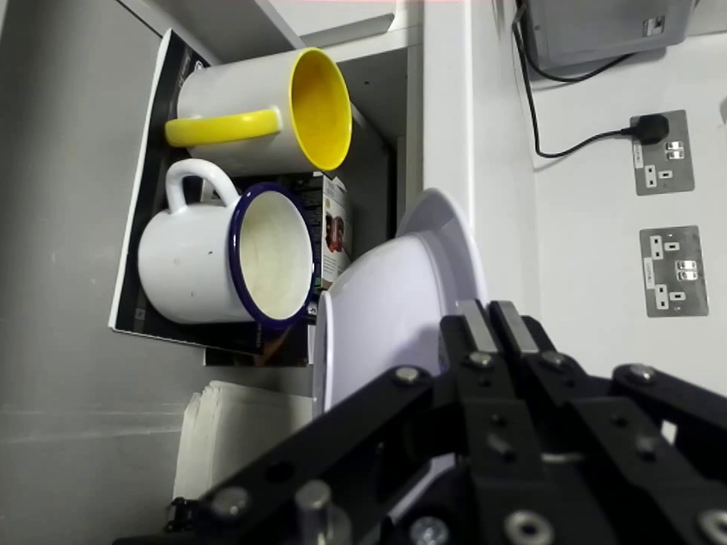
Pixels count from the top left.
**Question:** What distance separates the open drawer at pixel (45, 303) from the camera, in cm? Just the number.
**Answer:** 27.6

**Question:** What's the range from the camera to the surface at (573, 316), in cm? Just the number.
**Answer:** 84.9

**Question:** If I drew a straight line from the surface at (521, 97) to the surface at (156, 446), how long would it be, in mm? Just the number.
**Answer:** 660

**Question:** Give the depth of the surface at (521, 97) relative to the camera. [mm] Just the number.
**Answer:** 748

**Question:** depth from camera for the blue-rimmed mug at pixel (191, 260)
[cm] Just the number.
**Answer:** 30.7

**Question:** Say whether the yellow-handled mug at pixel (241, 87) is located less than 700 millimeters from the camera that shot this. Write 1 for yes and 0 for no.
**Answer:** 1

